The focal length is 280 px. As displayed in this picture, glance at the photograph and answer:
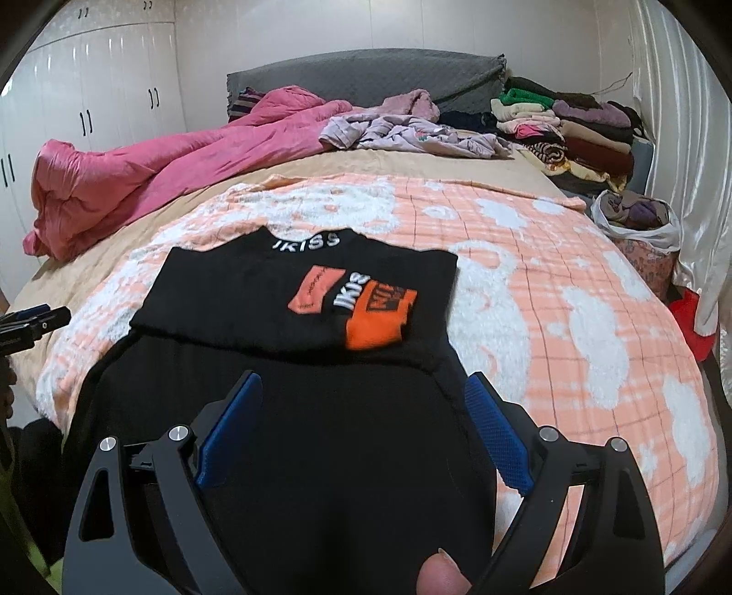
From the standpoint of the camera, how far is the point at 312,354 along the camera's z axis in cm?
23.3

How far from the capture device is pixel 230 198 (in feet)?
1.886

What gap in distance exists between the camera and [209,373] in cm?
22.3

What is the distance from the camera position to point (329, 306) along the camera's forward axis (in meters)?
0.268

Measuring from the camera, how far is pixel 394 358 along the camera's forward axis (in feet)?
0.744

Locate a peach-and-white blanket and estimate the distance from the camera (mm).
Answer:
[549, 256], 359 mm

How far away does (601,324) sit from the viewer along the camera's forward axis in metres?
0.244

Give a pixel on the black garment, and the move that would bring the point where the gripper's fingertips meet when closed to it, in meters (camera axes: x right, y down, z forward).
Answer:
[256, 284], offset (-0.122, -0.055, 0.173)

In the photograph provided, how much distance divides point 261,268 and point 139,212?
75.6 cm

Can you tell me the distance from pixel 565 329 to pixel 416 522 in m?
0.240

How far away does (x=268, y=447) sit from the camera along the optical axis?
17.8 cm

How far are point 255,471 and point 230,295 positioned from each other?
0.618 feet

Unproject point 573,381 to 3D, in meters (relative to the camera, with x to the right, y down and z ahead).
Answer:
(0.193, 0.075, 0.199)

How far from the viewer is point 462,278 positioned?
0.322 metres

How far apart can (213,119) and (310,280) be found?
2.770m

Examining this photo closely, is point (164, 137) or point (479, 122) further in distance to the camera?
point (479, 122)

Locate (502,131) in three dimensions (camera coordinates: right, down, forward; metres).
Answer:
(0.851, -1.041, 1.339)

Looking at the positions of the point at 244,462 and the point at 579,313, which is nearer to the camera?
the point at 244,462

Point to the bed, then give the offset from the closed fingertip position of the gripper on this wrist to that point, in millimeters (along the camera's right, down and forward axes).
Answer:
[137,220], offset (-733, -297, 534)

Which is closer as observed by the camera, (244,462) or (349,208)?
(244,462)
